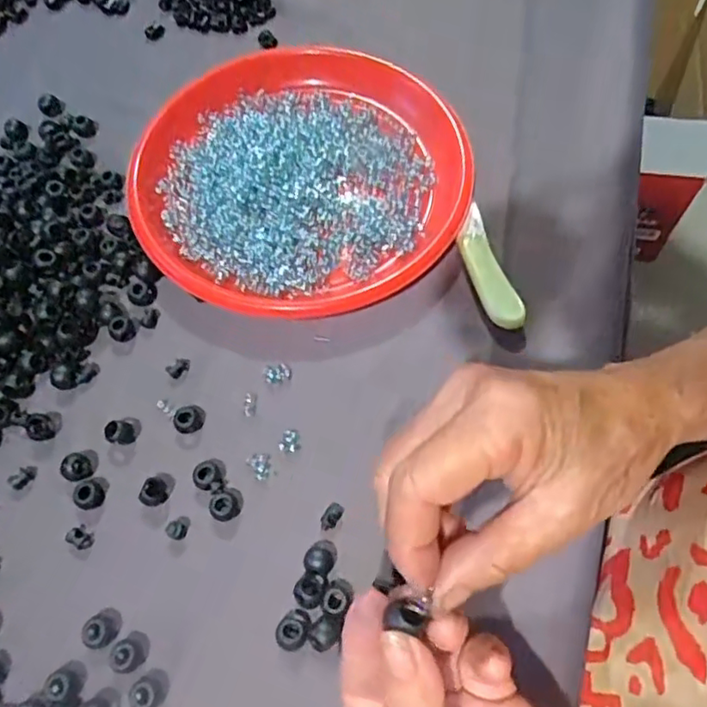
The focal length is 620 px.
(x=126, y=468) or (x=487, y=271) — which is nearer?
(x=126, y=468)

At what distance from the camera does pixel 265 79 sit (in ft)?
1.541

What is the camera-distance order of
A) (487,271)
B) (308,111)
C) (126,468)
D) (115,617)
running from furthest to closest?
1. (308,111)
2. (487,271)
3. (126,468)
4. (115,617)

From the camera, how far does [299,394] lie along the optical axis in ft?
1.224

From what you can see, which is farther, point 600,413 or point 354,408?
point 354,408

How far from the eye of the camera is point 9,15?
529mm

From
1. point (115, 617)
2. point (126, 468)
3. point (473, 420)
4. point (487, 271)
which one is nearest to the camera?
point (473, 420)

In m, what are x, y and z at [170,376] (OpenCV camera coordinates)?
(-0.112, 0.014, 0.379)

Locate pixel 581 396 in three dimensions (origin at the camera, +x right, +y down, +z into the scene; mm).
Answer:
(77, 15, 209)

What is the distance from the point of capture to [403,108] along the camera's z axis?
45.0 cm

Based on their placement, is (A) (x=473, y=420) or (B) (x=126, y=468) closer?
(A) (x=473, y=420)

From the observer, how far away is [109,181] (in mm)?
438

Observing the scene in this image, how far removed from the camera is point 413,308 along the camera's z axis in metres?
0.392

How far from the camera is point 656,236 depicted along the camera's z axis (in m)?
0.910

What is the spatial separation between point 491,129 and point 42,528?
0.775m

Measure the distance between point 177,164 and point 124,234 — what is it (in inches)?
2.54

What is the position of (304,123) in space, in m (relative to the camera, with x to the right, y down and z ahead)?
(-0.036, -0.167, 0.448)

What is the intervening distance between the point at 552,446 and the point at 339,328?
20.4 centimetres

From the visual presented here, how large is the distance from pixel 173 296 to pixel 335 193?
0.130 meters

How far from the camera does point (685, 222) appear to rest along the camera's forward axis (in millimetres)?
872

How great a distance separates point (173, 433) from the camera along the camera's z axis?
364 mm

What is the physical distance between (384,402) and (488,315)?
85 mm

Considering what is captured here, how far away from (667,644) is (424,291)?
9.00 inches
